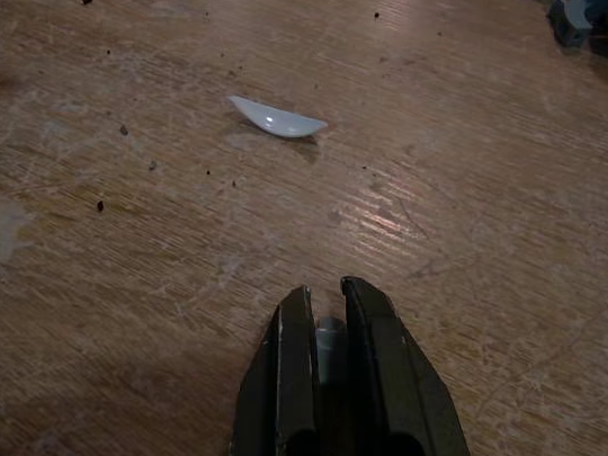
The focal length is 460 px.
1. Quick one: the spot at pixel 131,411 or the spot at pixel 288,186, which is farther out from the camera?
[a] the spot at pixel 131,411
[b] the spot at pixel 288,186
b
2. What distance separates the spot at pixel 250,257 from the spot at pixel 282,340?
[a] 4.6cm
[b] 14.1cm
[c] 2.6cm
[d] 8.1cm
a
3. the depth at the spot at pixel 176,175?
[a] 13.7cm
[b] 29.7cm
a
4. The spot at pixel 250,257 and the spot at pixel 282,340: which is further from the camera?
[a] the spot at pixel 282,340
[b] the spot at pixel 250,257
b
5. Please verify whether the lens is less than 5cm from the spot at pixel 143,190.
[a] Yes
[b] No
b
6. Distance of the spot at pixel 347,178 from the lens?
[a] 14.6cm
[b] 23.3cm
a
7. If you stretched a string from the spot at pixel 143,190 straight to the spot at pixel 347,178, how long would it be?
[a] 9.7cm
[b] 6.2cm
b
